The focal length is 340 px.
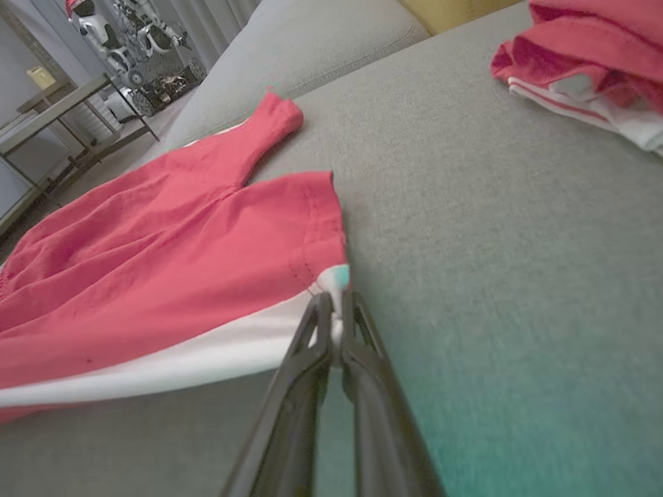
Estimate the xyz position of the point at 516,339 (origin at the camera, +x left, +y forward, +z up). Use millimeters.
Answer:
(-70, 126, -35)

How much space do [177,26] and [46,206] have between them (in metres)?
1.932

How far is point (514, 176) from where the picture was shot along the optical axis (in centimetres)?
17.2

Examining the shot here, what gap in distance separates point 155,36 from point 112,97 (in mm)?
707

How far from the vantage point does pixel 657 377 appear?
102 millimetres

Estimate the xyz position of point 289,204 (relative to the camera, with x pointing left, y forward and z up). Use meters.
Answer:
(0.025, 0.203, 0.026)

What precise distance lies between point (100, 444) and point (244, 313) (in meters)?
0.119

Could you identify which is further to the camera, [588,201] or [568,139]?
[568,139]

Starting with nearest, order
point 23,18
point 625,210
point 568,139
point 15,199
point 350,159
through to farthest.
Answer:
point 625,210, point 568,139, point 350,159, point 15,199, point 23,18

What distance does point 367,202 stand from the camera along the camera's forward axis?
0.203m

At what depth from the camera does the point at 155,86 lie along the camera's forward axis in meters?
3.029

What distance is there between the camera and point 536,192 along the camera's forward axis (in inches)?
6.32

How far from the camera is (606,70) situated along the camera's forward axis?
0.476ft

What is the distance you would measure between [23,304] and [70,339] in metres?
0.105

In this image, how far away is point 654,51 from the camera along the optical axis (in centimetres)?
13.8

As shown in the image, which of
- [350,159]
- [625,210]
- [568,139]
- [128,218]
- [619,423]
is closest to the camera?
[619,423]

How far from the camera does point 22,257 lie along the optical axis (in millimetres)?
290

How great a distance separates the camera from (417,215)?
181 millimetres

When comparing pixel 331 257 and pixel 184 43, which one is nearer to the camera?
pixel 331 257

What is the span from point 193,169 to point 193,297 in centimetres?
18.4

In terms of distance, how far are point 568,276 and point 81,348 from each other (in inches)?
8.84

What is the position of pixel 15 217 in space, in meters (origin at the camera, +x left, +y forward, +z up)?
(1.987, 2.102, 0.196)

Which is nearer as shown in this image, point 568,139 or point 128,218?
point 568,139
